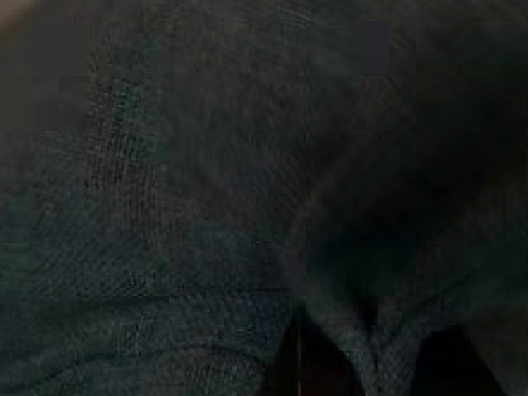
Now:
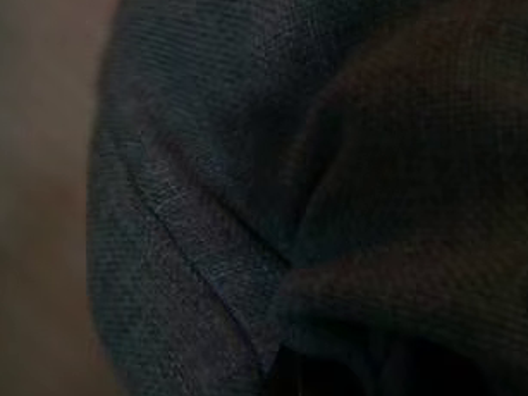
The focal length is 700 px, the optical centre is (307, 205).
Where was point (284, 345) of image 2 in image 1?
on the gripper
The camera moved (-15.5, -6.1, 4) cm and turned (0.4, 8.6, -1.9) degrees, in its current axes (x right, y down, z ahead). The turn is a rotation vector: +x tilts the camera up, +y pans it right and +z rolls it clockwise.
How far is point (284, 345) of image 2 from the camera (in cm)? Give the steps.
Match in image 1: it moves with the camera, so can't triangulate
Depth by eye ≈ 8.6 cm
